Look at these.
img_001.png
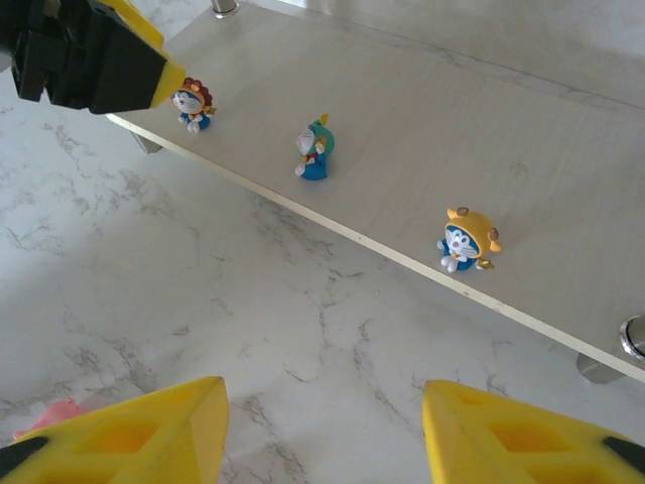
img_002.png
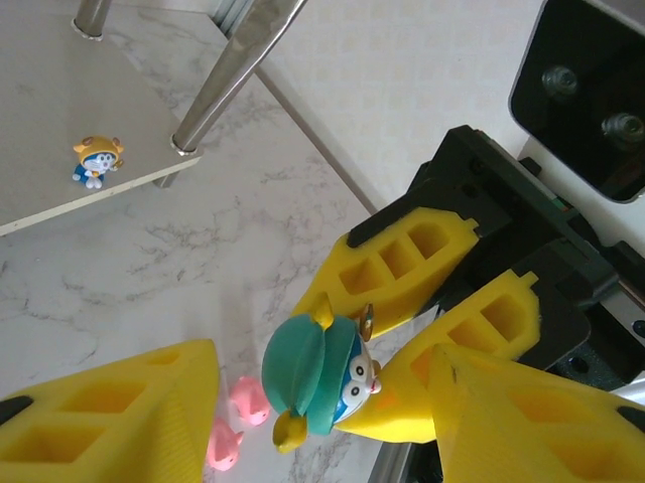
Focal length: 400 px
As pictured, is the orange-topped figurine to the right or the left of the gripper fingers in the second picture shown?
left
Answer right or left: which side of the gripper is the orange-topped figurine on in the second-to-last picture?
right
